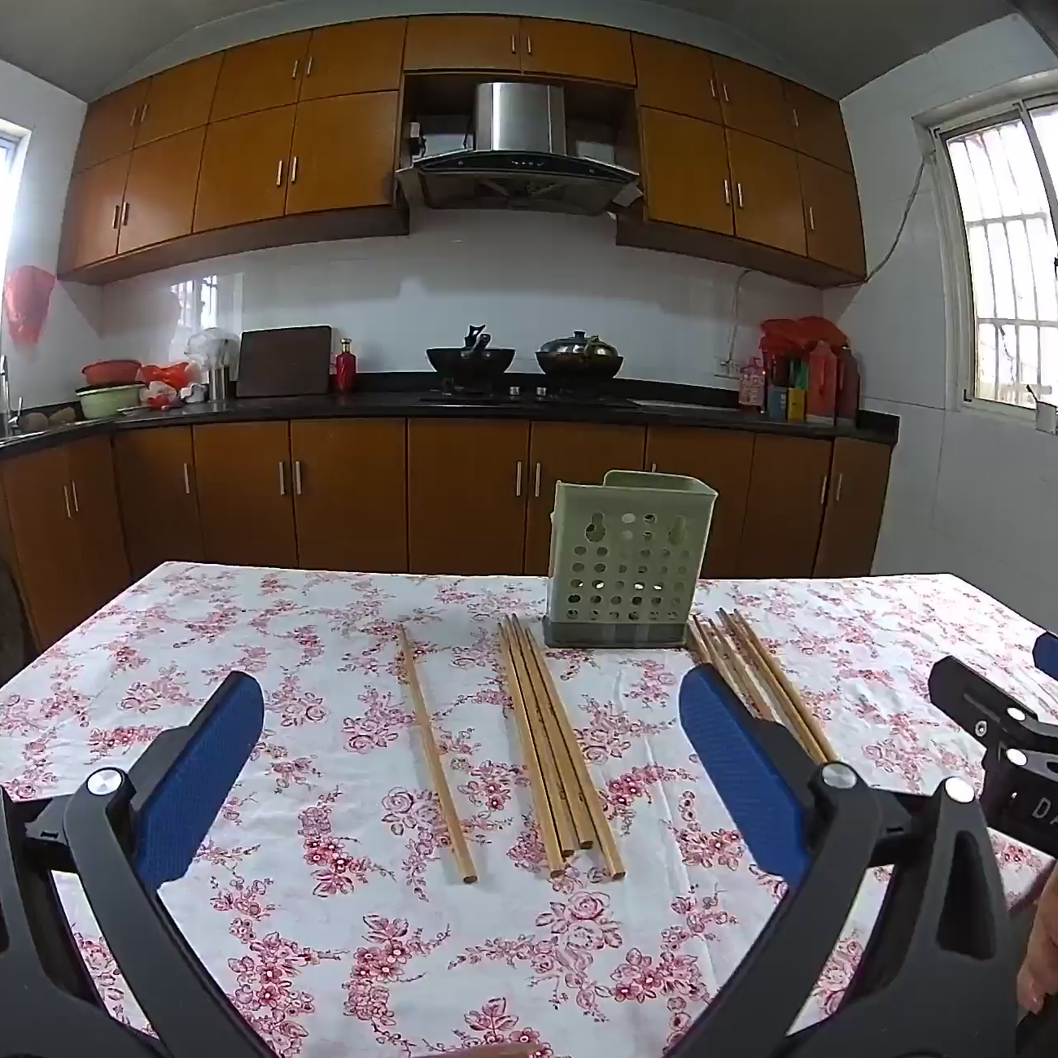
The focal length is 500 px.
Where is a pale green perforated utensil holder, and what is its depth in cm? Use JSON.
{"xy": [629, 538], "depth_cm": 38.1}
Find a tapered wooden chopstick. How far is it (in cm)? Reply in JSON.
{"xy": [408, 655], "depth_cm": 39.0}
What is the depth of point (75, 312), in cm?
165.8
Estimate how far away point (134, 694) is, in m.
0.30
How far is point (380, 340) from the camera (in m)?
1.94
